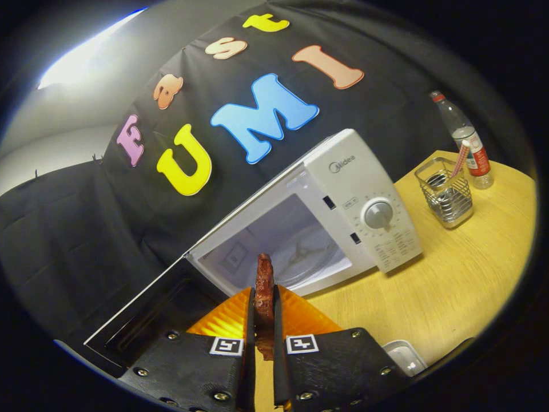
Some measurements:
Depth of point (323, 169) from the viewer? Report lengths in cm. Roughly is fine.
21 cm
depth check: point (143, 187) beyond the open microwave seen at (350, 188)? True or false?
true
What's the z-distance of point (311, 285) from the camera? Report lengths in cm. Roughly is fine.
31 cm
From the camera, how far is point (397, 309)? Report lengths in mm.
179 mm
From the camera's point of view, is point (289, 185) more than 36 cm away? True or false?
false
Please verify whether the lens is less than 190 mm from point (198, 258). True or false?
false
